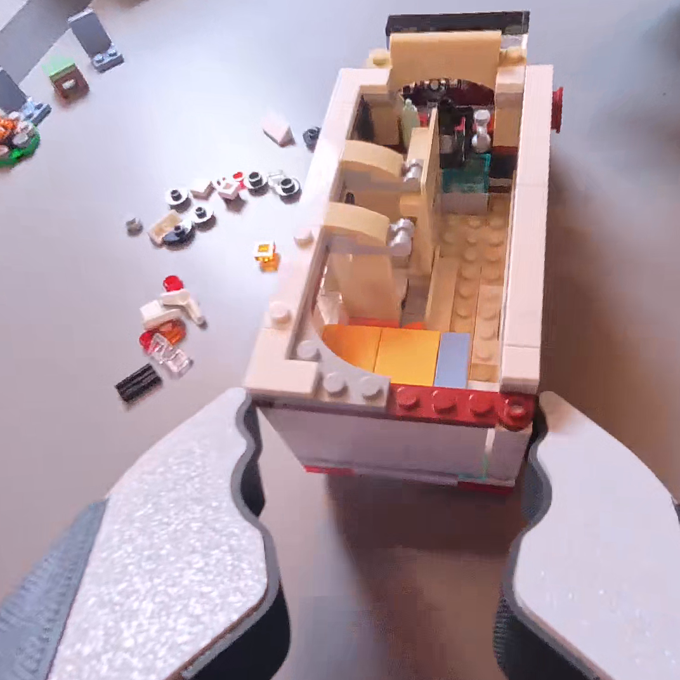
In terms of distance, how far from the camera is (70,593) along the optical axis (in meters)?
0.072

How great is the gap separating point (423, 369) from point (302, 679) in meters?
0.098

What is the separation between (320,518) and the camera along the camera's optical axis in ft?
0.536

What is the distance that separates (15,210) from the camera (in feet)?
0.930

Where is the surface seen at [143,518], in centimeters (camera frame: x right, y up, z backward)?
(-3.2, -3.1, -8.5)

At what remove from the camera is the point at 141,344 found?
217 millimetres

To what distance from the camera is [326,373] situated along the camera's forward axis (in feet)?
0.387

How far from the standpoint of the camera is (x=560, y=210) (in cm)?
21.8

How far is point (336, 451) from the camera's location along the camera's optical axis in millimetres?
137

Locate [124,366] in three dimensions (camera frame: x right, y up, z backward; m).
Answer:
(-0.085, -0.014, -0.216)

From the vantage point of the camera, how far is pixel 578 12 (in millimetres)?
290

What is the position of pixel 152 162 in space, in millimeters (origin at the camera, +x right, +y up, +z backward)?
(-90, 82, -286)

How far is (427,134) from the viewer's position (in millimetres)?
157
